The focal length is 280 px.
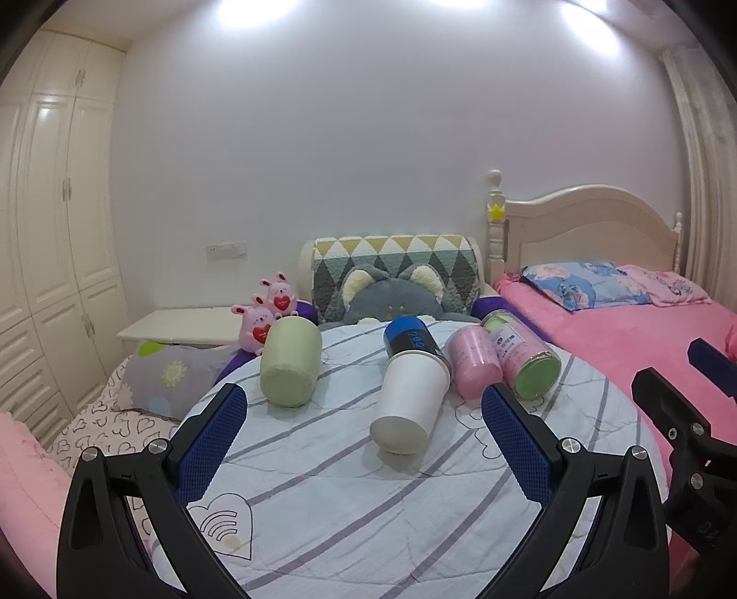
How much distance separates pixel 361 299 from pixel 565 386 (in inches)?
29.97

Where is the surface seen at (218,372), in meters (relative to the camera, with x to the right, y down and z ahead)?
(-0.498, 0.238, 0.870)

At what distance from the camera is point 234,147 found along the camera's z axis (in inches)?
44.24

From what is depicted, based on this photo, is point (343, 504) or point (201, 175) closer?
point (343, 504)

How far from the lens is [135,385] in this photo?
2.775ft

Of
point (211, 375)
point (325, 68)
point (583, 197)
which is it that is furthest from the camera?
point (583, 197)

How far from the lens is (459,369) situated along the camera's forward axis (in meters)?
0.30

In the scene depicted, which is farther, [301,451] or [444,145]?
[444,145]

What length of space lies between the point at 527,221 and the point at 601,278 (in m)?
0.46

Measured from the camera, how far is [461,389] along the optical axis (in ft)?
0.97

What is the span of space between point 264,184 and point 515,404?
134.8cm

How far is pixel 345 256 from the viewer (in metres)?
1.12

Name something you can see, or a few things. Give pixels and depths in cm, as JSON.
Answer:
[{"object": "striped quilt", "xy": [350, 516], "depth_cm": 17.2}, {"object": "green-lidded jar", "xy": [525, 362], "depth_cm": 26.8}, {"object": "pink cup", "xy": [475, 364], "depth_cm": 28.7}, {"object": "green cup", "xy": [290, 362], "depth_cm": 30.1}, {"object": "white cup", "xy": [410, 403], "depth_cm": 23.2}]

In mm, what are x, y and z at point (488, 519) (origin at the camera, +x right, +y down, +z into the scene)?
(96, 164, 154)

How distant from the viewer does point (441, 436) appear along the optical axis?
0.828 ft

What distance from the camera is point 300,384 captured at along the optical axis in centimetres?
29.8

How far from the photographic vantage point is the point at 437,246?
44.20 inches

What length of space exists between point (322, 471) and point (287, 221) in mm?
1196
